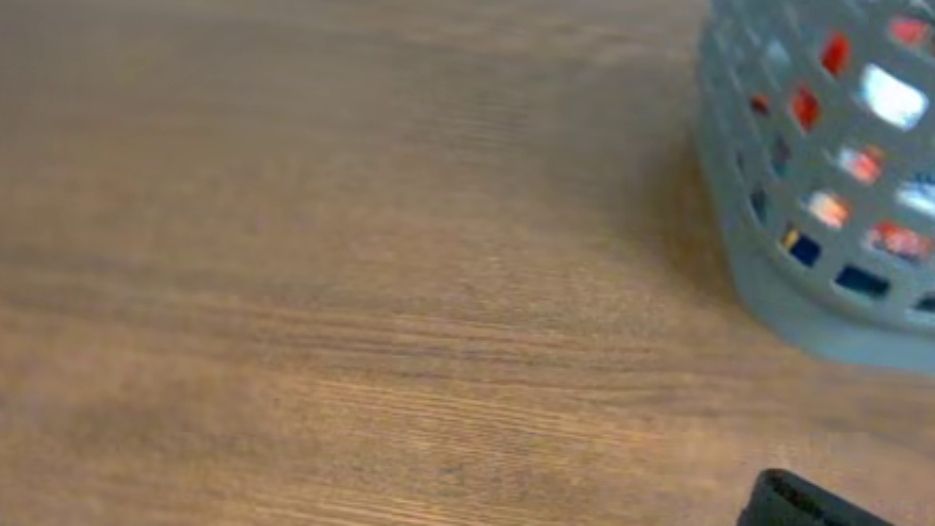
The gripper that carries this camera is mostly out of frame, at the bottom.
Is the basket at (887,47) less than 30 cm from the gripper's fingertips? (yes/no)

yes

